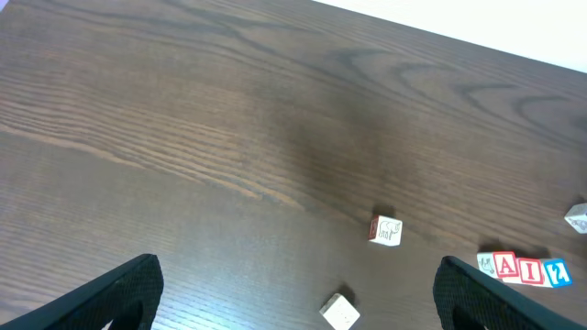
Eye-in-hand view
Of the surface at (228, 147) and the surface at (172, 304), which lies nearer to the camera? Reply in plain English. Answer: Pretty sure it's the surface at (172, 304).
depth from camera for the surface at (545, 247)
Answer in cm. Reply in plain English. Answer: 40.4 centimetres.
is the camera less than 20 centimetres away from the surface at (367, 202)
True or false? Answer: false
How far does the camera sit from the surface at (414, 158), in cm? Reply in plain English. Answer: 42.8 centimetres.
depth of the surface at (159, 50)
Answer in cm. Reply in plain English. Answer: That's 44.4 centimetres.
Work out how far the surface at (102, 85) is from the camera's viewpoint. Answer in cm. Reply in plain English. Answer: Roughly 41.8 centimetres from the viewpoint.
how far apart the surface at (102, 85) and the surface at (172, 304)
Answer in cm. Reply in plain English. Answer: I get 31.4 centimetres.
